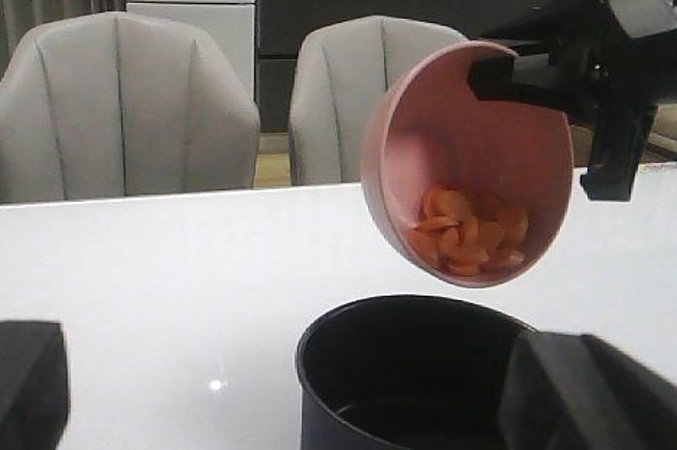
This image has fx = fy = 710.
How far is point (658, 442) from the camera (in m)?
0.079
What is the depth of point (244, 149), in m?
1.317
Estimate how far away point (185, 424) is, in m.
0.505
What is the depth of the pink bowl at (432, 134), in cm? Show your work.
Real span: about 12.9 cm
Edges: (396, 80), (540, 256)
Span in pixels = sqrt((540 - 396)^2 + (256 - 80)^2) = 227 px
Depth = focal length * real span / span in pixels = 710 * 12.9 / 227 = 40.3 cm
